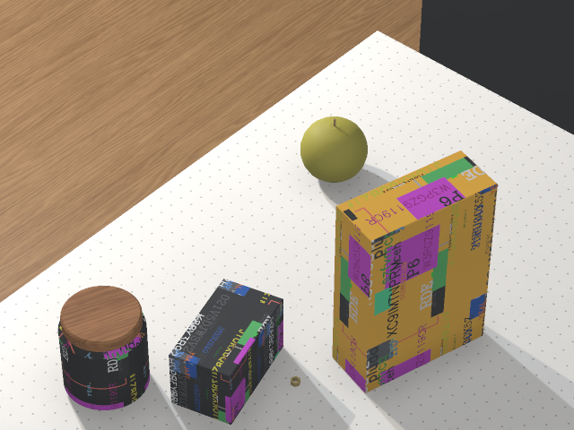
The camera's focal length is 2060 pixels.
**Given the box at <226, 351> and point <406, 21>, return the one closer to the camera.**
The box at <226, 351> is closer to the camera.

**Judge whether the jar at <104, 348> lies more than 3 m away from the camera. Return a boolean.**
False

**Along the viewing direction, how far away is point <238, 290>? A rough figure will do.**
2.1 m or so.

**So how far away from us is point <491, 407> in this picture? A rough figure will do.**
I'd estimate 2.1 m.

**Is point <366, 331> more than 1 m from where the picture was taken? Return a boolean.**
True

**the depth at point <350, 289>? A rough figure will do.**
2.0 m, roughly.

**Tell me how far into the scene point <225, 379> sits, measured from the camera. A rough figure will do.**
It's 2.0 m away.

